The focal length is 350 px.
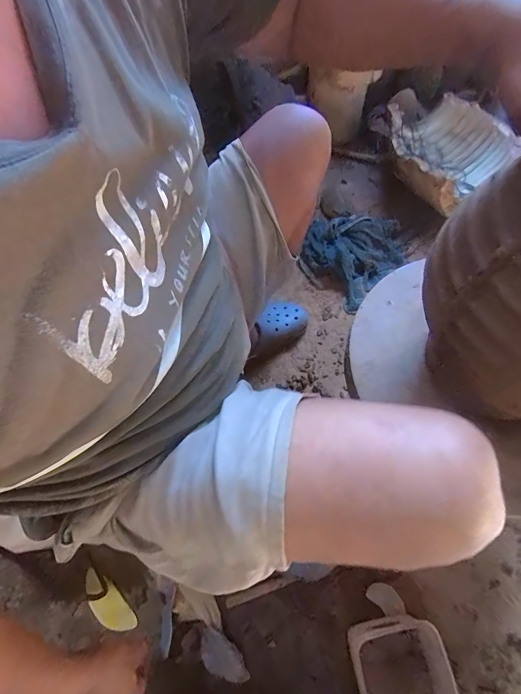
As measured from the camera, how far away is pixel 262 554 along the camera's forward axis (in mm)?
299

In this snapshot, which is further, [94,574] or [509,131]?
[509,131]

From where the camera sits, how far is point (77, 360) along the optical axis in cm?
19.0

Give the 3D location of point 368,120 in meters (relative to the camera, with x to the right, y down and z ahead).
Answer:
(0.354, -0.742, 1.143)

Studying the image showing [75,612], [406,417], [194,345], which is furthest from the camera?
[75,612]

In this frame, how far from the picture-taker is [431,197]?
3.029 ft

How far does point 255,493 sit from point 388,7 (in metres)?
0.65

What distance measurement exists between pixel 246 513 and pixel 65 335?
19.4cm

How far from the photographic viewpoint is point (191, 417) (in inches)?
13.60

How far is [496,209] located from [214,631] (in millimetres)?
709

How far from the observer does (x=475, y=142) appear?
1.03 m

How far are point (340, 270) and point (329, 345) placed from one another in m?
0.21

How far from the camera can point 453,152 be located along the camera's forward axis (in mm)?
1111

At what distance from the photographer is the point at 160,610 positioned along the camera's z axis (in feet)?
1.98

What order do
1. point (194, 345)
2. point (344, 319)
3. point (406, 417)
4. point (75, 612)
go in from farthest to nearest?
point (344, 319)
point (75, 612)
point (194, 345)
point (406, 417)

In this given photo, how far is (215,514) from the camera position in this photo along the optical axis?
29.7cm

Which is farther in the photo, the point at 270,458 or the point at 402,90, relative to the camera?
the point at 402,90

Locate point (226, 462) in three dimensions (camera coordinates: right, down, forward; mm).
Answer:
(-29, 98, 297)

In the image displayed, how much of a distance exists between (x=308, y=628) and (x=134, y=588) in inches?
12.22

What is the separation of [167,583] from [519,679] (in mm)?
579

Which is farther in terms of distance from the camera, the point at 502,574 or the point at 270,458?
the point at 502,574

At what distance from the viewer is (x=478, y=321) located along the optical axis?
1.036 ft

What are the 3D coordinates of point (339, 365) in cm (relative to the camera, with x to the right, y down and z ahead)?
(18.1, 4.2, 80.2)
